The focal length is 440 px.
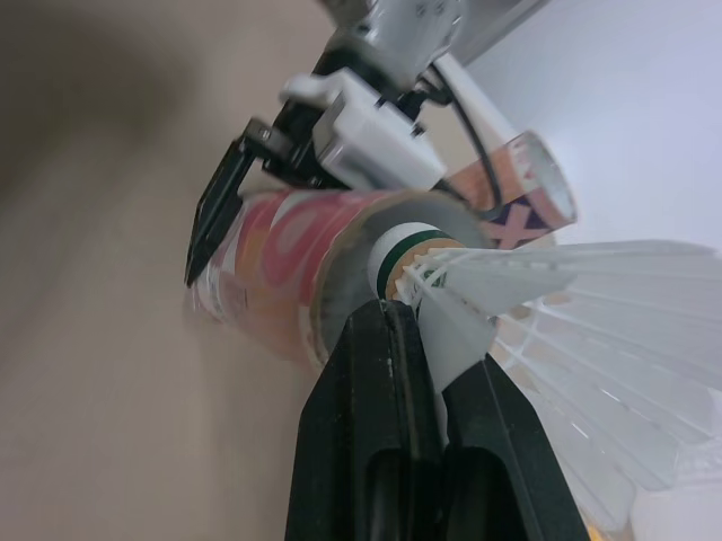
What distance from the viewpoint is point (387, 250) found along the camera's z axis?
0.111 metres

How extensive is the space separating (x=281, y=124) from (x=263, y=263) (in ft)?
0.258

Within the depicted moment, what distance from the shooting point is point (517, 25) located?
94.7 centimetres

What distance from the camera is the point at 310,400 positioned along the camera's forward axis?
0.066m

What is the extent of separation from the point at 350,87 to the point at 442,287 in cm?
11.5

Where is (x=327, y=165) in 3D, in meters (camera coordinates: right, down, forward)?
(-0.013, -0.040, 0.166)

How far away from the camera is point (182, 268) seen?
0.752 ft

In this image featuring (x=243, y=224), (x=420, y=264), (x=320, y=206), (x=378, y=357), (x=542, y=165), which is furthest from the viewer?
(x=542, y=165)

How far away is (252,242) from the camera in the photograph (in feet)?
0.553

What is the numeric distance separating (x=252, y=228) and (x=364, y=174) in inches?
1.93

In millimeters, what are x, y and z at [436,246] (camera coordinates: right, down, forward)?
(18, -6, 106)

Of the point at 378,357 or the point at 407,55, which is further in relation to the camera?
the point at 407,55

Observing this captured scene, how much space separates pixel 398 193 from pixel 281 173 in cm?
9.8

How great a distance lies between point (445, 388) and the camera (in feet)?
0.215

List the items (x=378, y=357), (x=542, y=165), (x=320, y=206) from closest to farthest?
1. (x=378, y=357)
2. (x=320, y=206)
3. (x=542, y=165)

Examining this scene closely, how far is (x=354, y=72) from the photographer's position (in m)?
0.199

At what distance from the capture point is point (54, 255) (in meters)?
0.188

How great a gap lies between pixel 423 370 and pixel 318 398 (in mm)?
17

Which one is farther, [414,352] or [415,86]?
[415,86]

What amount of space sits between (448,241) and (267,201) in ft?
0.301

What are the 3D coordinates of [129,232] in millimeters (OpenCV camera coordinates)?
(-115, -19, 216)

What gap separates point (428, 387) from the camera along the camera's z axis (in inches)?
2.61

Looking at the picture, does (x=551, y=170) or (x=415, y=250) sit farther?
(x=551, y=170)
